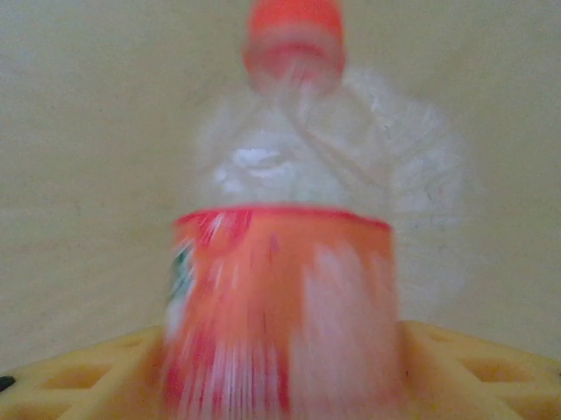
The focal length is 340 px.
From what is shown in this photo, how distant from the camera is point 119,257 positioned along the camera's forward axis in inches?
11.05

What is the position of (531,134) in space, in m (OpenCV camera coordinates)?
(0.161, -0.049, 0.219)

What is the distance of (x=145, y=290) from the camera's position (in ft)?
0.92

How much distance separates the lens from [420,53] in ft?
0.72

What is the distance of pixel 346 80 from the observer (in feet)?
0.77

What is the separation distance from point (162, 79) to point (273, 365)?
0.24 metres

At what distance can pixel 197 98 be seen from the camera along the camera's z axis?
254 millimetres

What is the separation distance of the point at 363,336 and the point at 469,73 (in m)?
0.21

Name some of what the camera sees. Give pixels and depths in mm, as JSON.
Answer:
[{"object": "orange-label bottle", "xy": [286, 297], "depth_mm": 73}]

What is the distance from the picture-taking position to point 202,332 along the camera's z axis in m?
0.07

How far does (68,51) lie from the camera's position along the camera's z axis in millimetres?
266

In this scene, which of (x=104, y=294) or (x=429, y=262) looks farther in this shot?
(x=104, y=294)

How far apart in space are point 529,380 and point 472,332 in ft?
0.69

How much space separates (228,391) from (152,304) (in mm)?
238

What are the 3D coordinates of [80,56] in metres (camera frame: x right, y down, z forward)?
(-0.158, -0.121, 0.265)

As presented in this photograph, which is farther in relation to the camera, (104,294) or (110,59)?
(104,294)

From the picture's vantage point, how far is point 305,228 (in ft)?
0.26

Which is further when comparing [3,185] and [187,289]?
[3,185]
